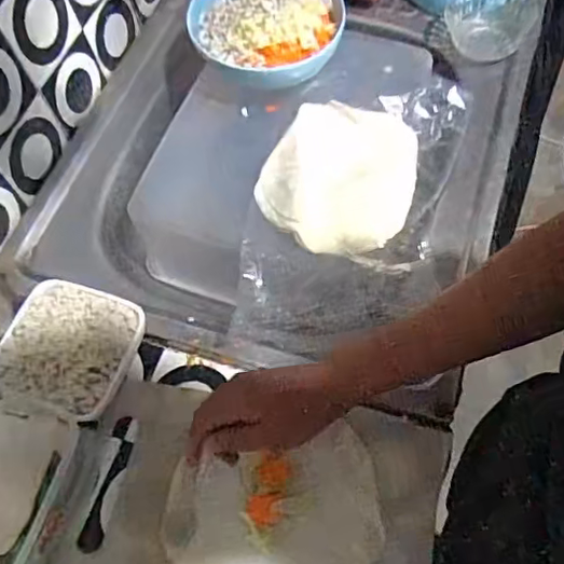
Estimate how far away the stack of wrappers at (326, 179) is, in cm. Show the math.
Edges: (255, 183), (416, 183)
True size ≈ 17.6 cm
Apparent size = 416 - 255 = 161 px
Focal length ≈ 630 px
Depth = focal length × true size / apparent size = 630 × 17.6 / 161 = 68.9 cm
